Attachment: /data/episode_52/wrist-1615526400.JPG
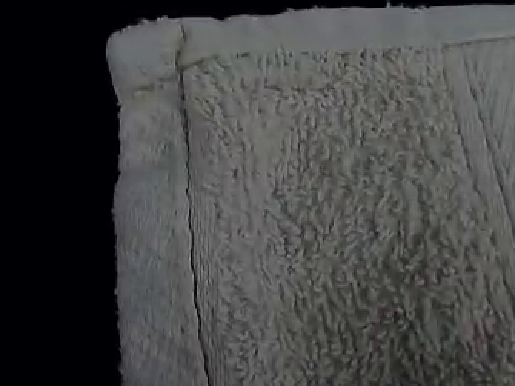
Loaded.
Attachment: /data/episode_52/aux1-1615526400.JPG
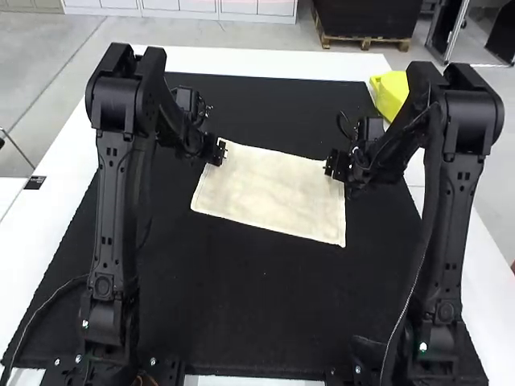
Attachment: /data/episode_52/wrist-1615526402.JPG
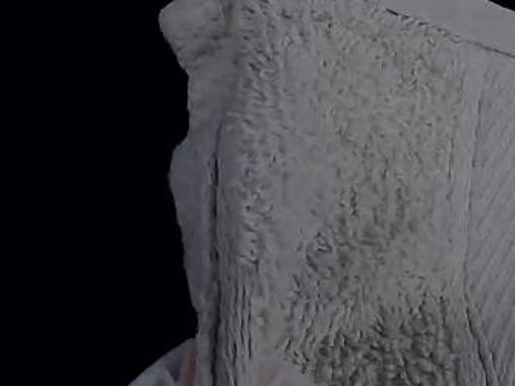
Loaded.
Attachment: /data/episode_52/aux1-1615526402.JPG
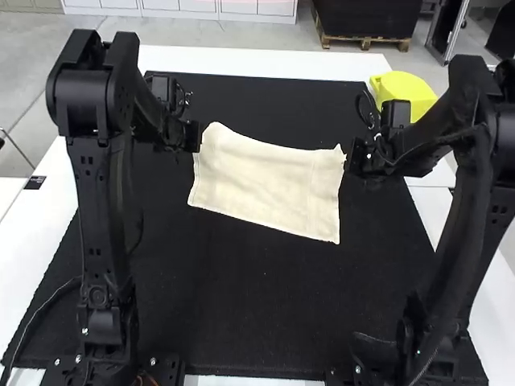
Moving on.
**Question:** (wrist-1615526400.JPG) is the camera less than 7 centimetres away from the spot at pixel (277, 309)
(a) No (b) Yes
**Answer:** (a)

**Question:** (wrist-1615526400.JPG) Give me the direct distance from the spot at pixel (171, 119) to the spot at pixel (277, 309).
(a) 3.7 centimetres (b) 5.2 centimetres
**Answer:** (a)

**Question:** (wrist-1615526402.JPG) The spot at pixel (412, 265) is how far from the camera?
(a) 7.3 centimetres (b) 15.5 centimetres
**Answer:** (b)

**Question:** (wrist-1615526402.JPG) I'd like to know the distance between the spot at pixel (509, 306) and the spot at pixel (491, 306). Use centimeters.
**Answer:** 0.4 centimetres.

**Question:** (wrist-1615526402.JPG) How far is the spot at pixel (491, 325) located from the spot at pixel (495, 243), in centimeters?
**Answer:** 1.6 centimetres.

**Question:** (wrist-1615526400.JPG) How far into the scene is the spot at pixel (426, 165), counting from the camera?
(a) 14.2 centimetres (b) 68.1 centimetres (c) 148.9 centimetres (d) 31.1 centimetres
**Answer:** (a)

